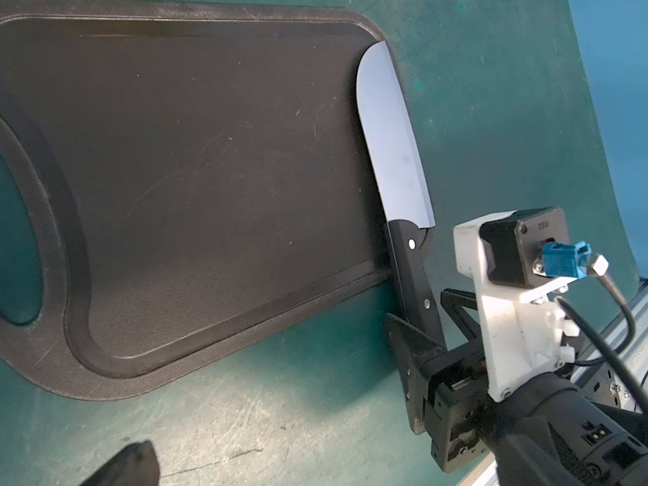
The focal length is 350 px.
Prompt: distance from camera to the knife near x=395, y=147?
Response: 287 millimeters

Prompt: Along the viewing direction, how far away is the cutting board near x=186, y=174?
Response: 217 millimeters

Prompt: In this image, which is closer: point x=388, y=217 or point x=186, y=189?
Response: point x=186, y=189

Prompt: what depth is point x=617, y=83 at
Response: 474 millimeters

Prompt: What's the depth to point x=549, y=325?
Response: 187 millimeters

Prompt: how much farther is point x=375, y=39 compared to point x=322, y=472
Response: 43 millimeters

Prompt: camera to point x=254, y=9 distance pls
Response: 243 millimeters

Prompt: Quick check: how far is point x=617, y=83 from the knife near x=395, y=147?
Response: 413 millimeters

